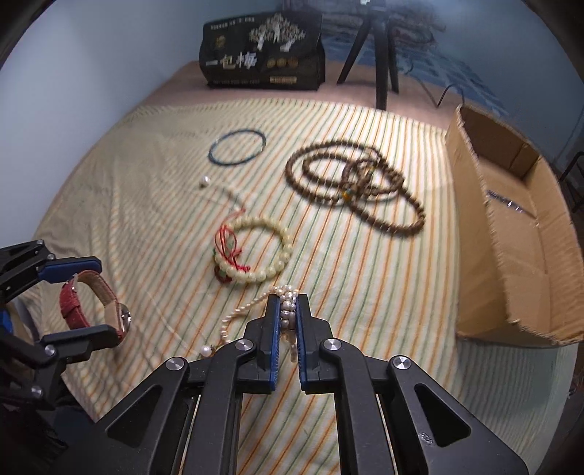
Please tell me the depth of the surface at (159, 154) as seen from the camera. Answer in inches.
It's roughly 10.3in from the lens.
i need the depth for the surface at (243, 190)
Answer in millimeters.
That's 209mm.
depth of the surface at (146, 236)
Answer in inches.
7.8in, roughly.
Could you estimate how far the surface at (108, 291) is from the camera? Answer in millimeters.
Roughly 137mm.
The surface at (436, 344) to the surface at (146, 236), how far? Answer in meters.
About 0.277m, straight-line.
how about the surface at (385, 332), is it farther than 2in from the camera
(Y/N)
Y
